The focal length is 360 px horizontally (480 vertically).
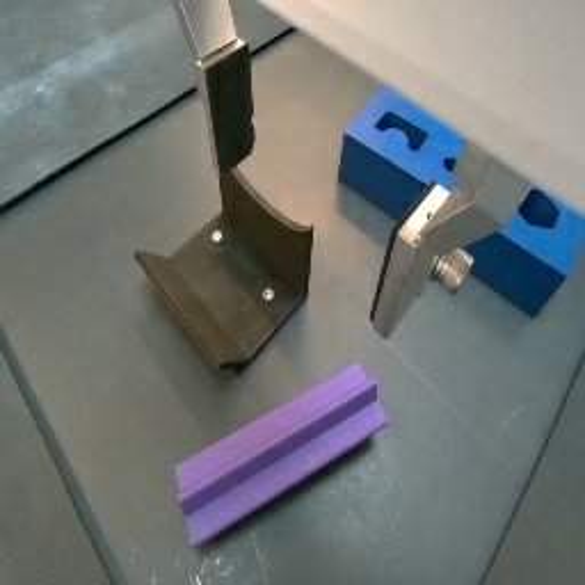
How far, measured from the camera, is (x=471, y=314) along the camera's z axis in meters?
0.338

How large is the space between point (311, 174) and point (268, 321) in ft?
0.537

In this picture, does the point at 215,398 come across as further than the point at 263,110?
No

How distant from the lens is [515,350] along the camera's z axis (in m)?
0.321

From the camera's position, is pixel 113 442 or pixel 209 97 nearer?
pixel 209 97

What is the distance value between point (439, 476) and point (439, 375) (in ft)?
0.215

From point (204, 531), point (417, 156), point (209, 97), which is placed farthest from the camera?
point (417, 156)

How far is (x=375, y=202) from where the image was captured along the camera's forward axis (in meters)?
0.397

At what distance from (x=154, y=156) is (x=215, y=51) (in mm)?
323

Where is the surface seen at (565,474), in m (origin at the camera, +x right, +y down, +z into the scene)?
(0.201, 0.098, 0.254)

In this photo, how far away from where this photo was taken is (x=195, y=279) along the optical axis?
1.120 feet

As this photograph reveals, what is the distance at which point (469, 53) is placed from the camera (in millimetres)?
65

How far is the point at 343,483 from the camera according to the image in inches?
10.62

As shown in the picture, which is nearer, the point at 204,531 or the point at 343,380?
the point at 204,531

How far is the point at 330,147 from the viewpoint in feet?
1.451

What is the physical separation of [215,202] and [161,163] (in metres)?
0.086

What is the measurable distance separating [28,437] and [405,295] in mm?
286

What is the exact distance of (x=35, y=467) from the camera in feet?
0.832

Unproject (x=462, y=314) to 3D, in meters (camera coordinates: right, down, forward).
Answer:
(0.168, 0.016, 0.338)

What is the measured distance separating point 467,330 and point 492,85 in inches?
11.87

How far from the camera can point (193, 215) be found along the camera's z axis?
0.387m

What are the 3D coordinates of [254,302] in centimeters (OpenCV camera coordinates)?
(-2.9, 0.7, 33.1)

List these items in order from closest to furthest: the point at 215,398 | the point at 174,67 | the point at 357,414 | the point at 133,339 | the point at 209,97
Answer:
the point at 209,97 < the point at 357,414 < the point at 215,398 < the point at 133,339 < the point at 174,67
